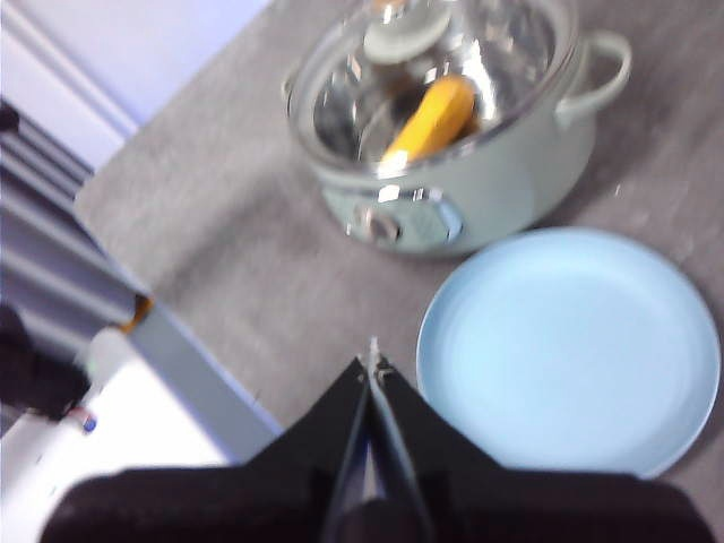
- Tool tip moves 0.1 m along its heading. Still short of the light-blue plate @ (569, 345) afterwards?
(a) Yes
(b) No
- a
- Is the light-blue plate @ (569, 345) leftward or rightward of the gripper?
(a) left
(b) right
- b
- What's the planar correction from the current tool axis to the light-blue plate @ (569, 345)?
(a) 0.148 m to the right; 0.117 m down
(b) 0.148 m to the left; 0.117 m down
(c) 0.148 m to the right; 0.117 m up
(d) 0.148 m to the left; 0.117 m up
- a
